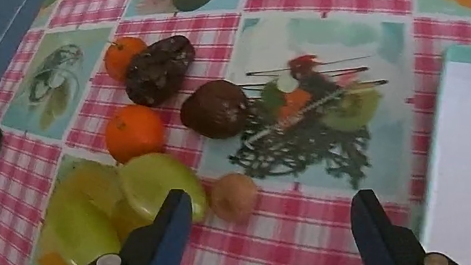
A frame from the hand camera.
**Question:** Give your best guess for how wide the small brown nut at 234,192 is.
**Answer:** ~2.4cm

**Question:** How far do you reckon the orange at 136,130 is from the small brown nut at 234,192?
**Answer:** ~7.2cm

